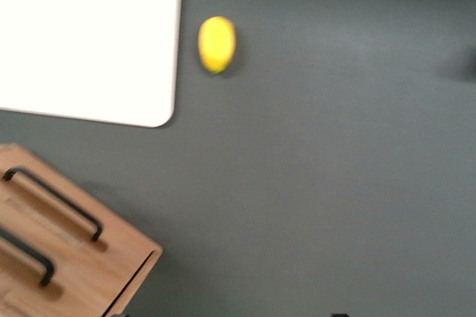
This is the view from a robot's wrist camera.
Question: Find the distance between the lemon and the camera. I need it in meters. Reply in plain English.
Answer: The distance from the camera to the lemon is 0.547 metres.

Question: Find the distance between the tray and the camera. I need it in meters. Reply in plain English.
Answer: The distance from the camera to the tray is 0.590 metres.

Question: Would the lemon make it through a 0.2 metres-wide passage? Return a boolean.
Answer: true

